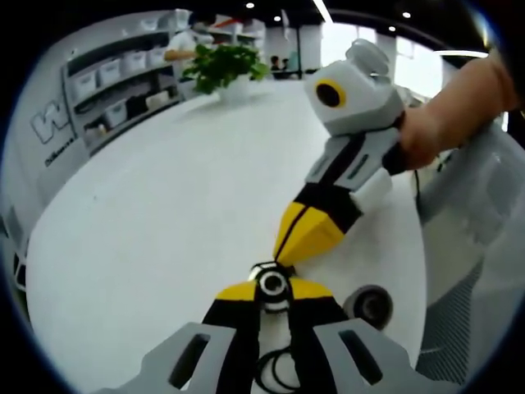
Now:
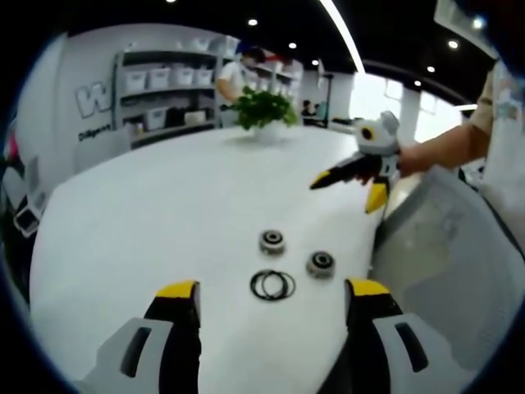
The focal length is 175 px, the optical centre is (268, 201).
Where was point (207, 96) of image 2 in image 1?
[167, 74]
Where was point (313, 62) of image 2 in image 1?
[275, 18]
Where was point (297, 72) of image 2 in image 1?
[259, 31]
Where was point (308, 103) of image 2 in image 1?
[276, 58]
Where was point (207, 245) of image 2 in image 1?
[167, 306]
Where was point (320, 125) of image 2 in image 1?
[293, 77]
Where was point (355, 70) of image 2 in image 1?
[322, 20]
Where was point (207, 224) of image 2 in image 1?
[160, 260]
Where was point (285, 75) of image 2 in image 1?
[247, 35]
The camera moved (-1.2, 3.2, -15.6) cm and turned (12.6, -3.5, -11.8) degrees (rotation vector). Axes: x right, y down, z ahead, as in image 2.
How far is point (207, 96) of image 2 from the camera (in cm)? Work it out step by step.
Match in image 1: (167, 74)
Lens distortion: too large to triangulate
Depth ~ 243.0 cm
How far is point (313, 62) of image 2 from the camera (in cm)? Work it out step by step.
Match in image 1: (275, 18)
Lens distortion: too large to triangulate
Depth ~ 372.8 cm
